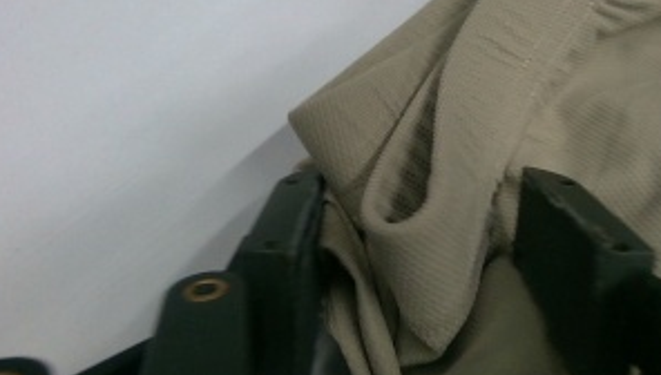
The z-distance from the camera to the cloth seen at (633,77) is 10.9 cm.
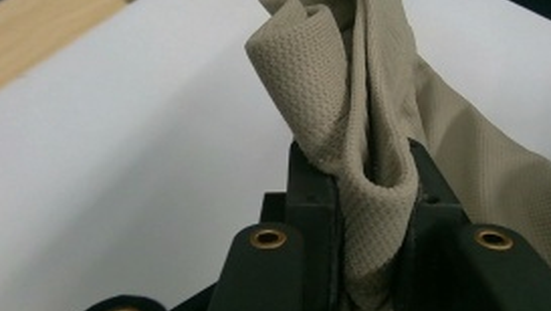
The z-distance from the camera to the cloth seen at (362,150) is 8.6 cm.
